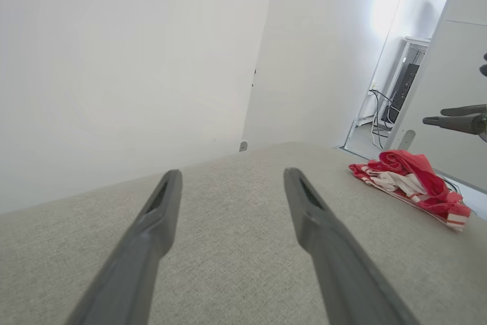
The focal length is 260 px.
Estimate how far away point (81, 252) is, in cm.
21.1
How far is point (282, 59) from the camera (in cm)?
74.4
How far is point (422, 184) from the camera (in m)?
0.376
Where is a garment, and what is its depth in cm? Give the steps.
Position in the image: (401, 174)
Endpoints: (404, 201), (426, 158)
Size in the image = √((426 − 404)² + (201 − 158)²) = 48 px
Physical size ≈ 7.5 cm
Depth = focal length × physical size / size in the image = 260 × 7.5 / 48 = 40.6 cm
